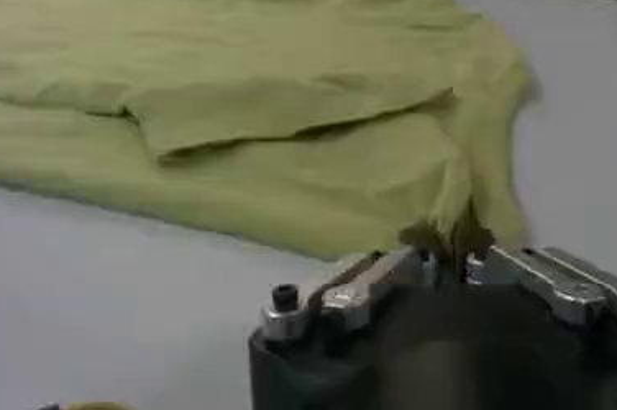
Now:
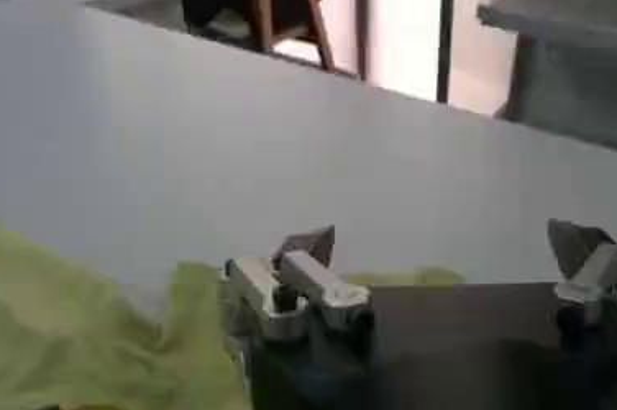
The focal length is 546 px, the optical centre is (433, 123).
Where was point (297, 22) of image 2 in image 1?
out of view
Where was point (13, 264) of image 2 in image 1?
out of view
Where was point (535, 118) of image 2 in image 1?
hidden
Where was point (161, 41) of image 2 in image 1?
out of view
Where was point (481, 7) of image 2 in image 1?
out of view
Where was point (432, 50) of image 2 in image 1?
out of view
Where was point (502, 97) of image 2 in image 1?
hidden
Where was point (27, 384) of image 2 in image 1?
out of view
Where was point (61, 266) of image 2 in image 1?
out of view
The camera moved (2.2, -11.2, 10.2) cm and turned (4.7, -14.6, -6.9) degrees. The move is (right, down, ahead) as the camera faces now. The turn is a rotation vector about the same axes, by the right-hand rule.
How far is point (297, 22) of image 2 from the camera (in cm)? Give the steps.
Match in image 1: out of view, so can't triangulate
Estimated depth ≈ 169.3 cm
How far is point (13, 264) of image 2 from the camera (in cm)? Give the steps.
Match in image 1: out of view, so can't triangulate
Estimated depth ≈ 29.5 cm
